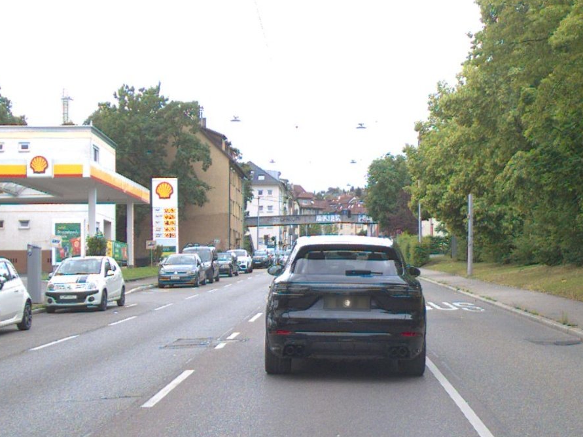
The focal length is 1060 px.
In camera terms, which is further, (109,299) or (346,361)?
(109,299)

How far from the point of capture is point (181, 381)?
12337mm

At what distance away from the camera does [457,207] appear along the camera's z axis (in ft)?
187

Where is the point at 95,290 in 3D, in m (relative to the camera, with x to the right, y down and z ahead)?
(-5.30, 1.87, 29.10)

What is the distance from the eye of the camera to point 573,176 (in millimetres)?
29531

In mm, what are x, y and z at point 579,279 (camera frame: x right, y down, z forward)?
(9564, 1904, 34515)

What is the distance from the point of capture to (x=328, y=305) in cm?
1162

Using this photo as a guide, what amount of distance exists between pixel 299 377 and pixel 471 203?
40056mm

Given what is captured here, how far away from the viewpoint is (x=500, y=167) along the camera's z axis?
145 ft

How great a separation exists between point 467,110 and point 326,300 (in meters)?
31.8

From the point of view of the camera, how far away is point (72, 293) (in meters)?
28.9

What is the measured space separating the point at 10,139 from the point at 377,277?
70.2 metres

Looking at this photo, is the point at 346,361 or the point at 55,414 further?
the point at 346,361

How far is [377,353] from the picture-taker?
1193cm

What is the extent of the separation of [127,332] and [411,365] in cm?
940

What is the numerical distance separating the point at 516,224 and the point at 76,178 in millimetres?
23289

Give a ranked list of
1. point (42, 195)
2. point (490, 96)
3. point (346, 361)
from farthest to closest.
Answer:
point (42, 195), point (490, 96), point (346, 361)

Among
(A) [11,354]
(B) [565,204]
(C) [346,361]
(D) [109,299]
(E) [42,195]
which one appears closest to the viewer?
(C) [346,361]

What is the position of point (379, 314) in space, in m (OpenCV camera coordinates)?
(0.99, 1.02, 11.76)

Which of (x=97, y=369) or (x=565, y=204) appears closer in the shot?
(x=97, y=369)

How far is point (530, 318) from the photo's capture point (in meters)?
23.4

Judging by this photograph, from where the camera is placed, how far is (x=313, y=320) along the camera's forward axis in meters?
11.9

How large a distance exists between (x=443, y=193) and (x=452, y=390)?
46336mm
